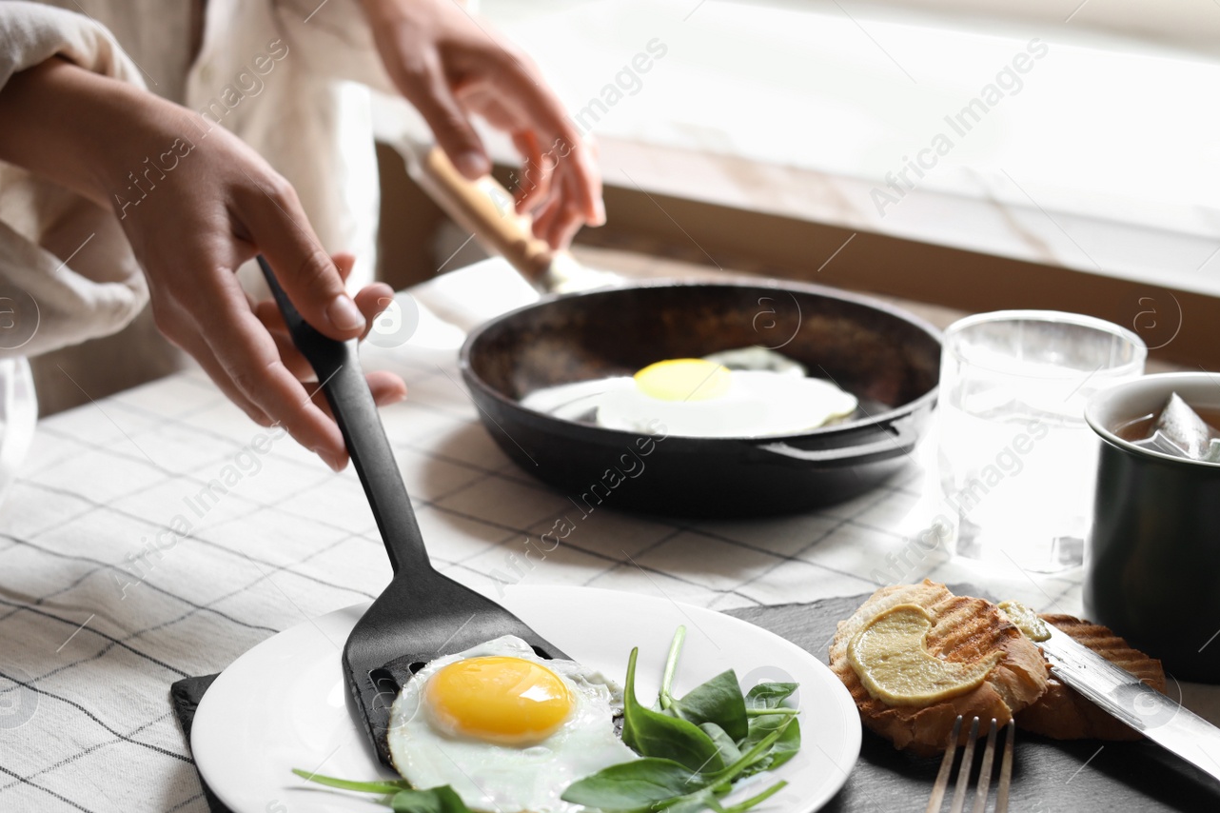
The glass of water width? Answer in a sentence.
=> The real width of the glass of water is roughly 2.5 in.
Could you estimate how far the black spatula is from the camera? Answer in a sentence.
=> The range from the camera to the black spatula is 26.4 in.
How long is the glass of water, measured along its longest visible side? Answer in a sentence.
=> The span of the glass of water along its longest direction is 4.1 in.
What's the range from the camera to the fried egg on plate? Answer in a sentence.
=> The fried egg on plate has a depth from the camera of 23.4 in.
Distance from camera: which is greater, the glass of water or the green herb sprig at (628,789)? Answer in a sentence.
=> Of the glass of water and the green herb sprig at (628,789), the one farther from the camera is the glass of water.
